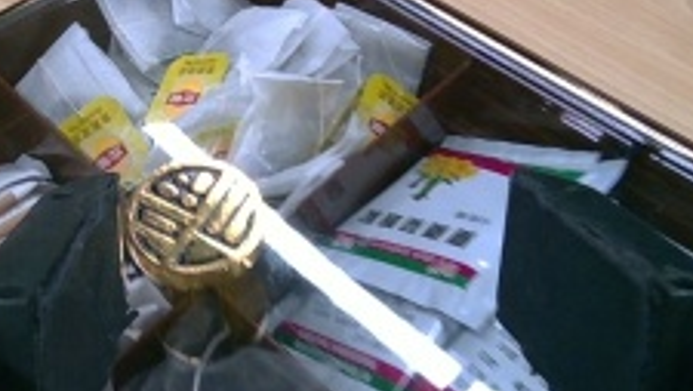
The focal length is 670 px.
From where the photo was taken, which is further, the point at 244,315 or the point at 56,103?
the point at 56,103

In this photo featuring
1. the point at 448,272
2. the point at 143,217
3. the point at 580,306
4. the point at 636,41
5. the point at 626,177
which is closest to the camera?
the point at 580,306

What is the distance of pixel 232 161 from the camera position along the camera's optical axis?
0.211 m

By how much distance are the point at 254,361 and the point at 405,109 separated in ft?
0.355

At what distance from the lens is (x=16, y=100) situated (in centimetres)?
21.1

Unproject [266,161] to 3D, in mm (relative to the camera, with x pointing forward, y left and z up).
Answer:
(214, 26, 11)

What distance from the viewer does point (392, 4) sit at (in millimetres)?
247

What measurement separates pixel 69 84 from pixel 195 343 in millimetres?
116

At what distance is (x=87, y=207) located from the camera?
0.085 meters

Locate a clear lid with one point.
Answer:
[377, 324]

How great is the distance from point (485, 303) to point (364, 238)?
0.047 meters

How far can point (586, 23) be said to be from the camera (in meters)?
0.336

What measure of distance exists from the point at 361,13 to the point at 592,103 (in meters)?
0.088

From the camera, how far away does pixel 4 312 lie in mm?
63

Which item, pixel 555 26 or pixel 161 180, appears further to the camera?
pixel 555 26

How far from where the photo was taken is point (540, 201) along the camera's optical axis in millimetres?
96

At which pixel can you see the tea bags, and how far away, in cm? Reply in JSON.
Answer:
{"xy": [195, 84], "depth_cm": 22.7}

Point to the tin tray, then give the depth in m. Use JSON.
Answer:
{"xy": [469, 26], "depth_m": 0.234}

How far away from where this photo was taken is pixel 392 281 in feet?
0.634

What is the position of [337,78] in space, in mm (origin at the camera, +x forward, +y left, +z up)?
(233, 4, 41)

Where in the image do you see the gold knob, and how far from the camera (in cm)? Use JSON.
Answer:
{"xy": [195, 220], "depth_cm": 15.5}
